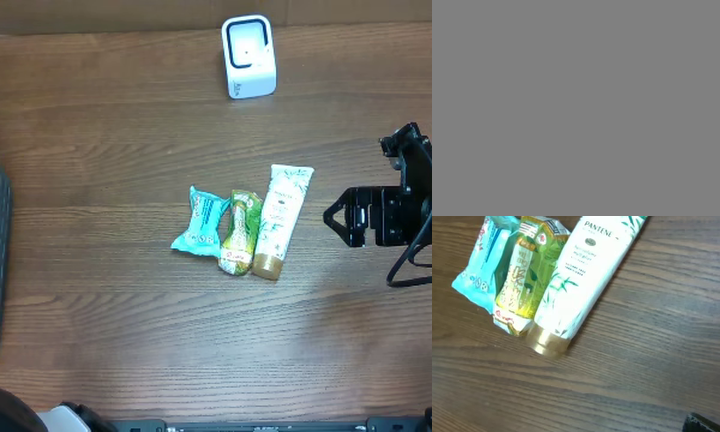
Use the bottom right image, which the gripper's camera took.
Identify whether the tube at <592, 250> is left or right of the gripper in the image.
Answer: right
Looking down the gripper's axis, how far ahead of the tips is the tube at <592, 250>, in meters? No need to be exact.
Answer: 0.23
